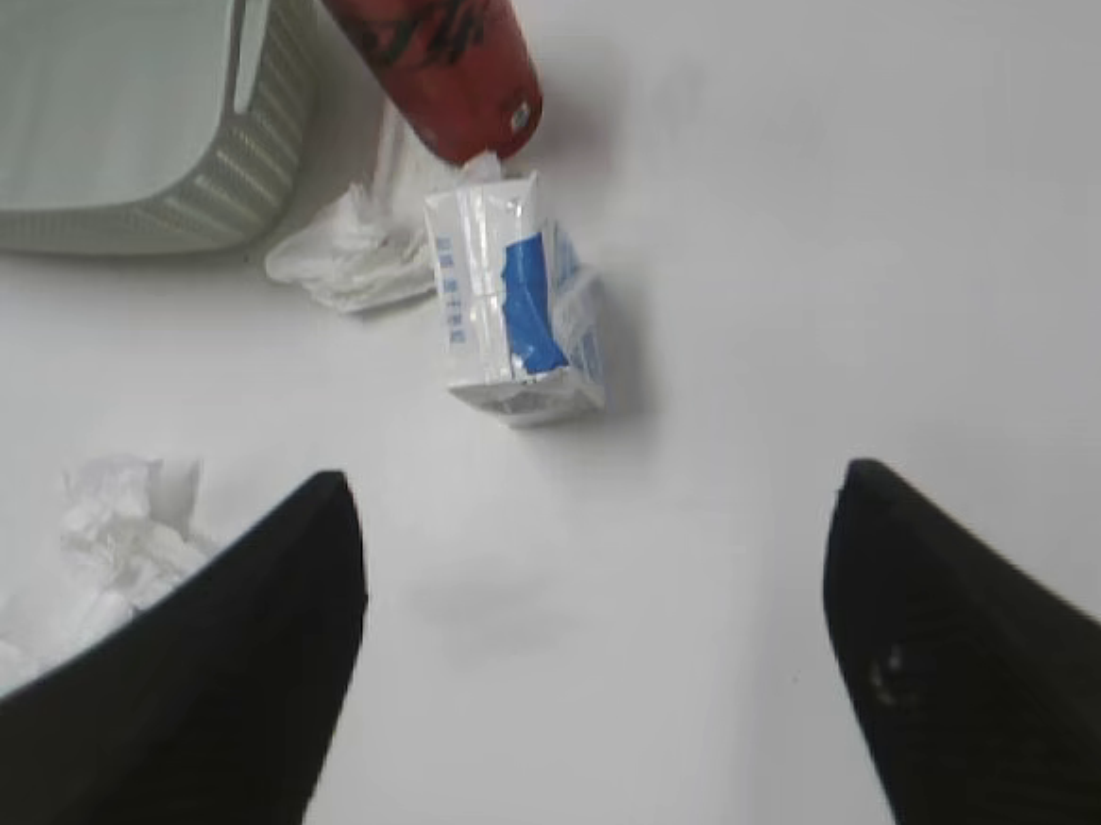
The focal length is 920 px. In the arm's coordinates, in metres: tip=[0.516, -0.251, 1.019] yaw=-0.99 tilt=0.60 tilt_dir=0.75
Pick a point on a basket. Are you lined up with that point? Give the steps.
Basket: pixel (157, 67)
Spot straight below the gripper: (657, 518)
Gap right in the image ≈ -0.218 m
Gap up in the image ≈ 0.198 m
Image right, in the arm's axes = (cos(yaw), sin(yaw)) = (cos(-0.99), sin(-0.99)) = (0.549, -0.836)
Image up, in the arm's axes = (-sin(yaw), cos(yaw)) = (0.836, 0.549)
Move = gap right * image right + gap up * image up = -0.218 * (0.549, -0.836) + 0.198 * (0.836, 0.549) = (0.046, 0.291) m
Goal = tip + move = (0.516, -0.251) + (0.046, 0.291) = (0.562, 0.040) m
Distance to move = sqrt(0.046^2 + 0.291^2) = 0.295 m
Lined up (within 0.02 m)? 0.295 >= 0.02, so no
